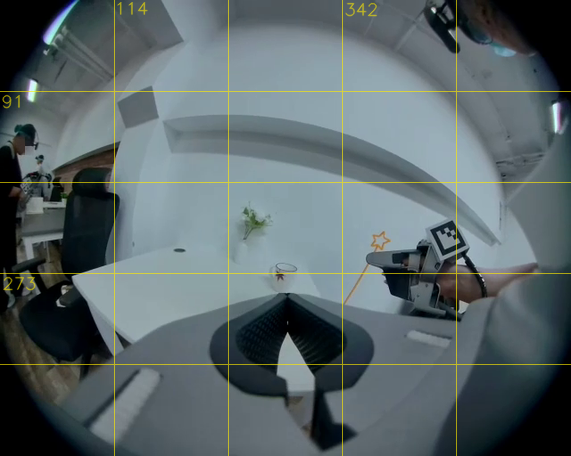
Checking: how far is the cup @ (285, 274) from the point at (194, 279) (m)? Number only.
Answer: 0.322
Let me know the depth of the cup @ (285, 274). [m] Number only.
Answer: 0.439
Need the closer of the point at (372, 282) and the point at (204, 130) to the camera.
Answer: point at (204, 130)
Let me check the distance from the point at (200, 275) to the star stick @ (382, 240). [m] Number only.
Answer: 0.966
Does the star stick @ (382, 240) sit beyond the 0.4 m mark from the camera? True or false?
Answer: true
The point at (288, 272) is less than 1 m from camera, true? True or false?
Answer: true
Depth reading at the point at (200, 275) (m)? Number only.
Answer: 0.435
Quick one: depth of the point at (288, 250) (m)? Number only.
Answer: 0.708
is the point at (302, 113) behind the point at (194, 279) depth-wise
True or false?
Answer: true
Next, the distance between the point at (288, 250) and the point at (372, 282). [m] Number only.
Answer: 0.603
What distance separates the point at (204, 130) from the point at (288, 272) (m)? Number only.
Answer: 0.894
